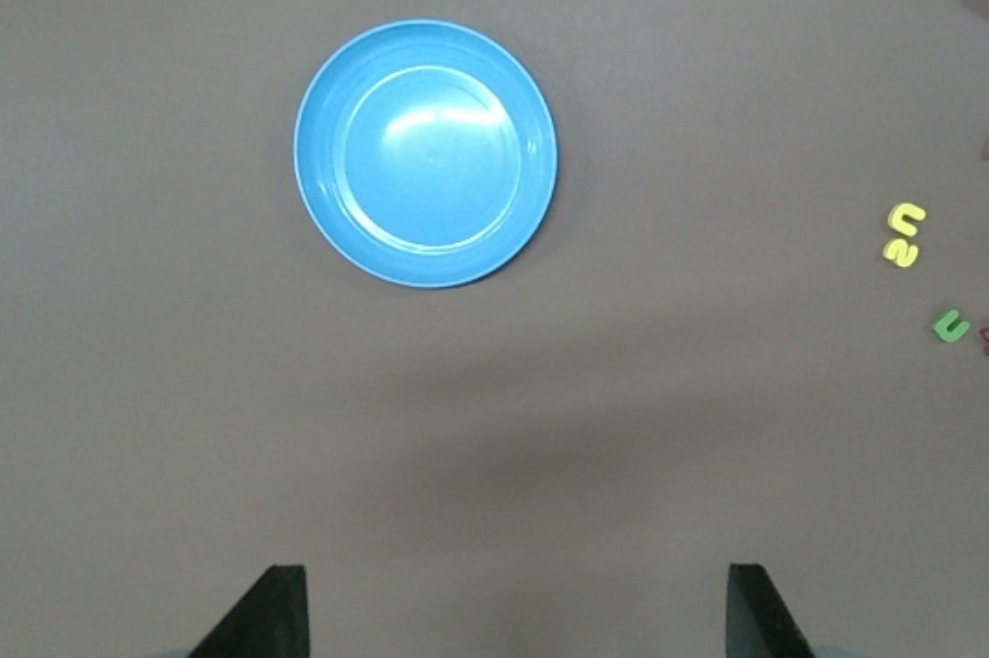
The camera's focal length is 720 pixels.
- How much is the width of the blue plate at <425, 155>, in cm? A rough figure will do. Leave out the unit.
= 20
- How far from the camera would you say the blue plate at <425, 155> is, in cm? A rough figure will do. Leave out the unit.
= 55
